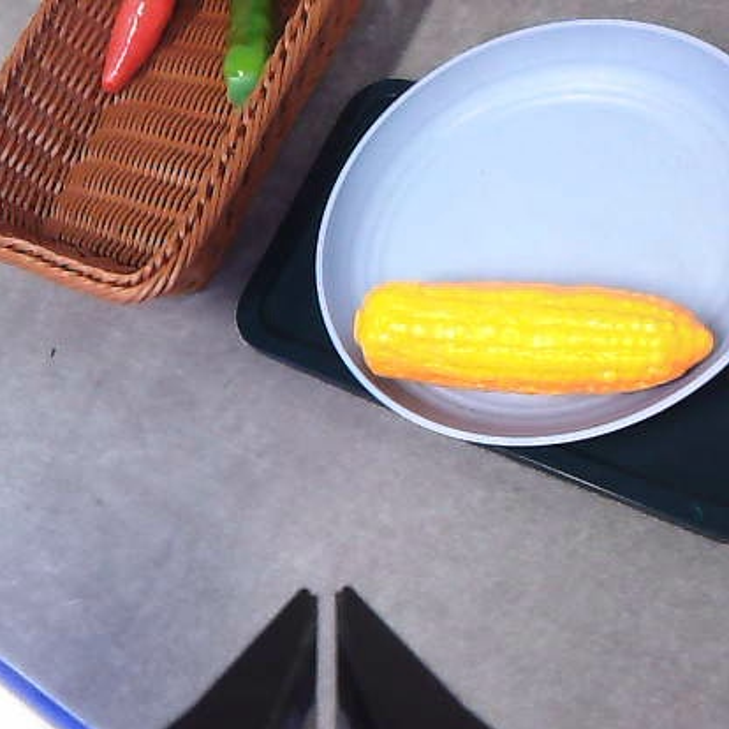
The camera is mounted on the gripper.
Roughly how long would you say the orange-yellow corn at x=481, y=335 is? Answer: 13.3 centimetres
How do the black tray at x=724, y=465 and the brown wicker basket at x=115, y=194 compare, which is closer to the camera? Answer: the black tray
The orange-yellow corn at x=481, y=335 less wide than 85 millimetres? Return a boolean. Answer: true
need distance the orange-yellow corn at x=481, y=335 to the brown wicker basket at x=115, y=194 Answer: 26.5 centimetres
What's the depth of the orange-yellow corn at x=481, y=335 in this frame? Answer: 30.7 centimetres
